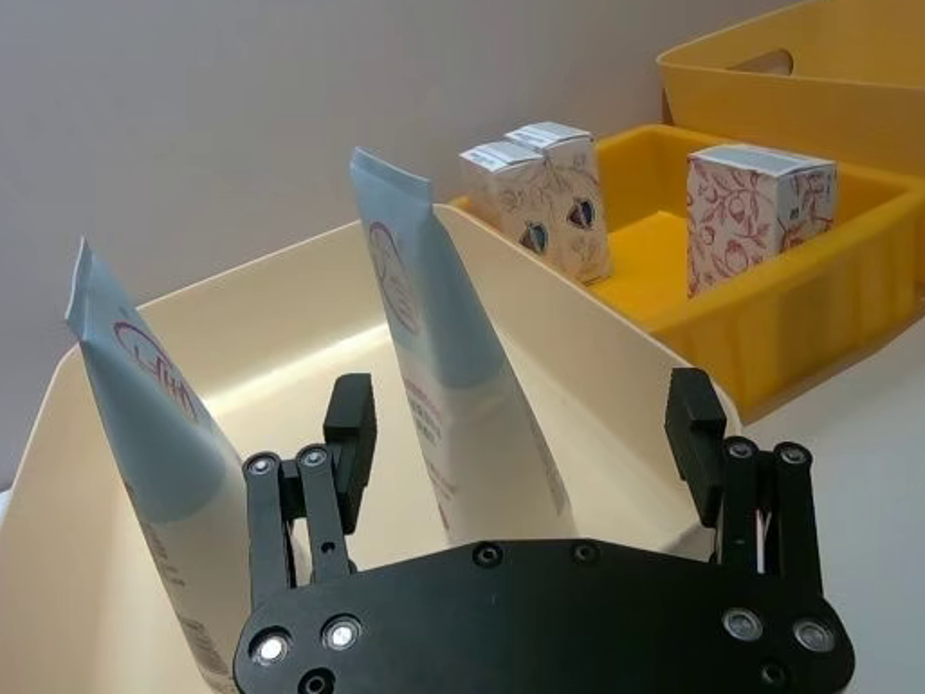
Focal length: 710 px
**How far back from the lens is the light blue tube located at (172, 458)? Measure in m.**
0.185 m

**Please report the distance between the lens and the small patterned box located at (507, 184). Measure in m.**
0.427 m

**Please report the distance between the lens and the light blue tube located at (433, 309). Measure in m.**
0.200 m

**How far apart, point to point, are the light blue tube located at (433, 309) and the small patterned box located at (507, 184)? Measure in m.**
0.236 m

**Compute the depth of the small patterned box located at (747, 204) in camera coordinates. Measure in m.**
0.329 m

